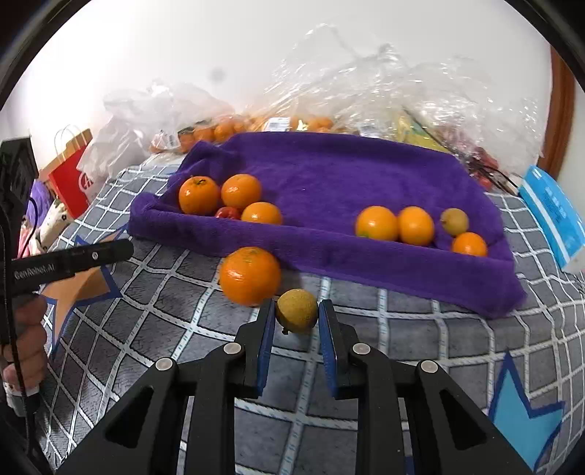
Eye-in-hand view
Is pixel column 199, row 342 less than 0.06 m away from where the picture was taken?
Nope

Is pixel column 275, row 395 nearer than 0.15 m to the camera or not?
Yep

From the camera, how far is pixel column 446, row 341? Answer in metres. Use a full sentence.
The z-distance from the camera to pixel column 446, row 341 is 0.115 m.

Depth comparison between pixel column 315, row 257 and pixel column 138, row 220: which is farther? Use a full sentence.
Of the two, pixel column 315, row 257 and pixel column 138, row 220, the farther is pixel column 138, row 220.

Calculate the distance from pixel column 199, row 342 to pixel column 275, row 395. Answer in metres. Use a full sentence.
Pixel column 275, row 395 lies at a distance from pixel column 199, row 342 of about 0.060 m.

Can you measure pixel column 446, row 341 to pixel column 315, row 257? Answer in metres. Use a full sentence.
Going straight from pixel column 446, row 341 to pixel column 315, row 257 covers 0.108 m.

